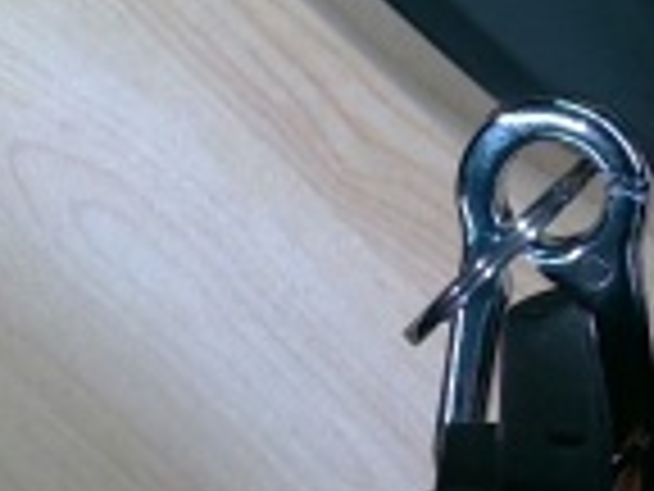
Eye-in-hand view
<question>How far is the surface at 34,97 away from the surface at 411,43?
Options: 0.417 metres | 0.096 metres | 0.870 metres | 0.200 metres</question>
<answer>0.096 metres</answer>
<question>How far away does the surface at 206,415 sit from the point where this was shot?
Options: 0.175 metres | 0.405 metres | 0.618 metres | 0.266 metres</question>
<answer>0.266 metres</answer>
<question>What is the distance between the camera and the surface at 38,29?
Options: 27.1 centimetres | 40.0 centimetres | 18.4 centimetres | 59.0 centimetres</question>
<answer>27.1 centimetres</answer>
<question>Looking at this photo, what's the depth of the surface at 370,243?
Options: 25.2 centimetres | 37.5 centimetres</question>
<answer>25.2 centimetres</answer>
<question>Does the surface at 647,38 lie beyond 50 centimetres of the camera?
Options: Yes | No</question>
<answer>No</answer>
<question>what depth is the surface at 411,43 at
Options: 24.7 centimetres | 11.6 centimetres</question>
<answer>24.7 centimetres</answer>
